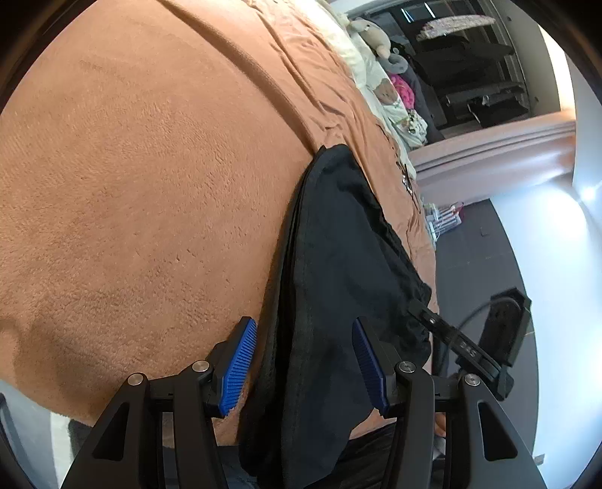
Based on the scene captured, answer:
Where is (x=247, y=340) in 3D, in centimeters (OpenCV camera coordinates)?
(-2.6, 3.8, 10.3)

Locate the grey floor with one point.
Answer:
(500, 241)

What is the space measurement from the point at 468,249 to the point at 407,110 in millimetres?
1234

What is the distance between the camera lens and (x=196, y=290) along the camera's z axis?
106 millimetres

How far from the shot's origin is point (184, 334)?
95 millimetres

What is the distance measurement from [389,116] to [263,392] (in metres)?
1.832

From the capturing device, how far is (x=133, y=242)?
0.275 feet

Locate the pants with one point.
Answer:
(339, 263)

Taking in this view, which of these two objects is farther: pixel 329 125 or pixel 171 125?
pixel 329 125

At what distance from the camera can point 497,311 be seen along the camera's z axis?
20.8cm

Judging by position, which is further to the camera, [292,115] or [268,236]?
[292,115]

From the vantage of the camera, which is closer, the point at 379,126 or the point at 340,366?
the point at 340,366

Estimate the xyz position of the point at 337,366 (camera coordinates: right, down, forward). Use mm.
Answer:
(26, 77, 156)

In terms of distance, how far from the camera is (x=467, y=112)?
159.7 cm

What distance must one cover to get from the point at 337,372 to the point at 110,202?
17.5 cm

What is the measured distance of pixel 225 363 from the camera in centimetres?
8.0

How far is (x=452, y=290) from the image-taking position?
4.985 feet

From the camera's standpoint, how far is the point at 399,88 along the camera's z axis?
126.0cm

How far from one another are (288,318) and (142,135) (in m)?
0.140
